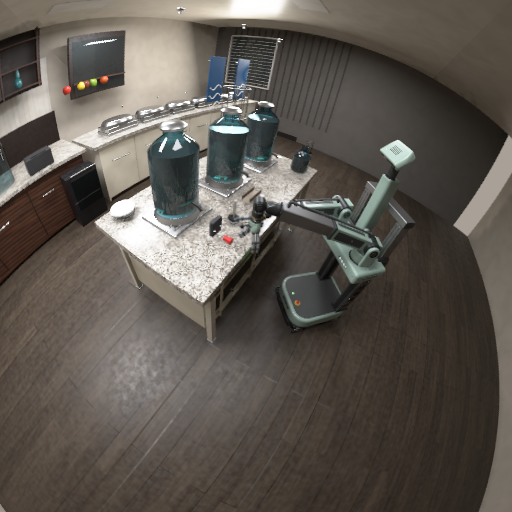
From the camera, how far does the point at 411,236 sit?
11.130ft

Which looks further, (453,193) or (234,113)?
(453,193)

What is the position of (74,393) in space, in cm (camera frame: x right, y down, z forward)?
(-149.8, 113.5, 115.3)

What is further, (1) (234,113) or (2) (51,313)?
(2) (51,313)

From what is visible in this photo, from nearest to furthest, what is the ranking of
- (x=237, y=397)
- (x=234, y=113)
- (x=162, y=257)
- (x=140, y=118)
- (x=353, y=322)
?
1. (x=162, y=257)
2. (x=234, y=113)
3. (x=237, y=397)
4. (x=353, y=322)
5. (x=140, y=118)

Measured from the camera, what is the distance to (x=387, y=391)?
1.601m

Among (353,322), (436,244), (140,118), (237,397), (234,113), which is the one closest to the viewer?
(234,113)

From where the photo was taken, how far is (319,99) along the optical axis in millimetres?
4330

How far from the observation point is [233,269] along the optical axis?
49.27 inches

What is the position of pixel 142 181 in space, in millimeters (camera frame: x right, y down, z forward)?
(-1800, -1182, 3092)

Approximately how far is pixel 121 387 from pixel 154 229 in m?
1.281

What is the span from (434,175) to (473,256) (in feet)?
7.277

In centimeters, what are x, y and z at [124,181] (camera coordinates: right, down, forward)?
(-193.8, -109.8, 277.0)

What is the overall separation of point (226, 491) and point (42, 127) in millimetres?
5326

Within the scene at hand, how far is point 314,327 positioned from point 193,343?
109.0cm

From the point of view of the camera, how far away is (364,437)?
1304 mm

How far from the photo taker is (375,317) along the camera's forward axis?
2.157m

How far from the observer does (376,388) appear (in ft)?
5.323

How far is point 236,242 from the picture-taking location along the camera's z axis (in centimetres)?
135.7

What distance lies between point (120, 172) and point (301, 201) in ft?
8.869

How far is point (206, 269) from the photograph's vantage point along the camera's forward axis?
118.9 centimetres

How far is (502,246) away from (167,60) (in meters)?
8.623

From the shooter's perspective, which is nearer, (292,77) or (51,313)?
(51,313)
